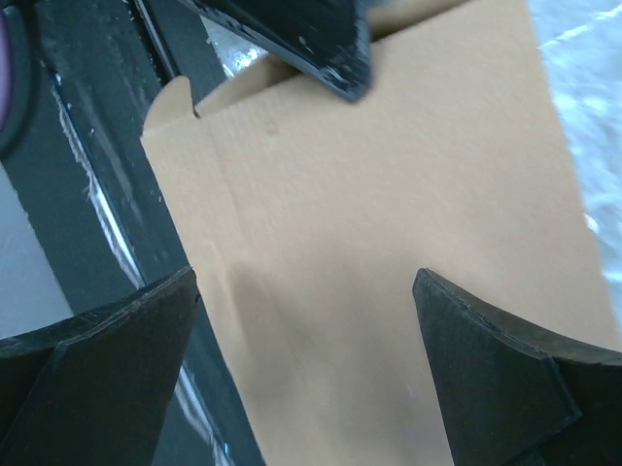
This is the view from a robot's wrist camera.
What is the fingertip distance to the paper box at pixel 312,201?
1.3 inches away.
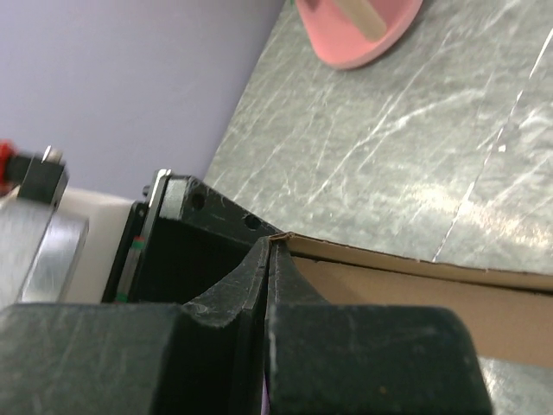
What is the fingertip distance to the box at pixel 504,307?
3.9 inches away.
